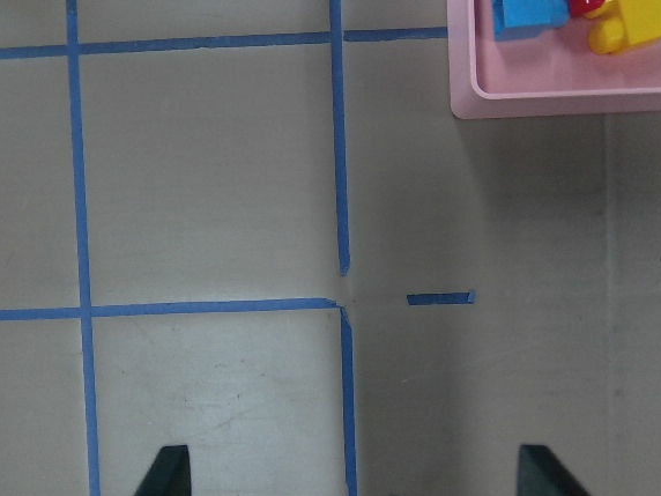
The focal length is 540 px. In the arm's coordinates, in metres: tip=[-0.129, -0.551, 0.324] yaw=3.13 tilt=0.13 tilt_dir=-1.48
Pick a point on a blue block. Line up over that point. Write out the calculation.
Blue block: at (527, 4)
Spot straight below the gripper: (338, 327)
Gap right in the image ≈ 0.161 m
Gap up in the image ≈ 0.269 m
Image right, in the arm's axes = (cos(yaw), sin(yaw)) = (cos(3.13), sin(3.13)) = (-1.000, 0.012)
Image up, in the arm's axes = (-sin(yaw), cos(yaw)) = (-0.012, -1.000)
Move = gap right × image right + gap up × image up = 0.161 × (-1.000, 0.012) + 0.269 × (-0.012, -1.000) = (-0.164, -0.267) m
Goal = tip + move = (-0.129, -0.551) + (-0.164, -0.267) = (-0.293, -0.818) m
Distance to move = √((-0.164)² + (-0.267)²) = 0.313 m
Lined up to begin with (within 0.02 m)? 0.313 ≥ 0.02, so no
